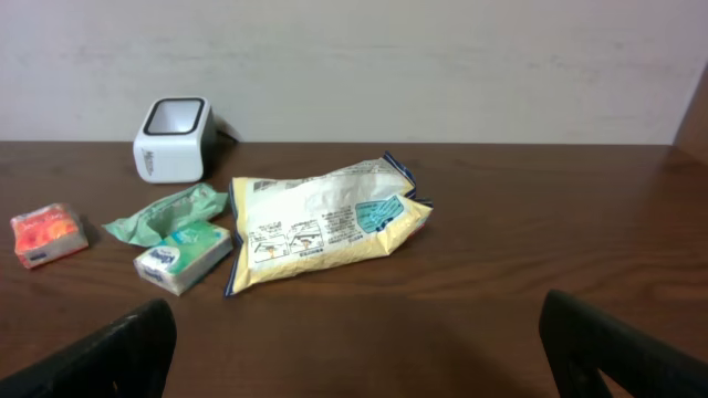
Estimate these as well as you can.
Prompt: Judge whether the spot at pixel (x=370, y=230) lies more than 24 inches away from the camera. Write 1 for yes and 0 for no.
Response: 0

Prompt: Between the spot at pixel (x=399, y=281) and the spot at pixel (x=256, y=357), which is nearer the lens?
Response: The spot at pixel (x=256, y=357).

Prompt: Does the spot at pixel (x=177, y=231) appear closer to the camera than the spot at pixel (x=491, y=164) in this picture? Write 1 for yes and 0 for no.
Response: 1

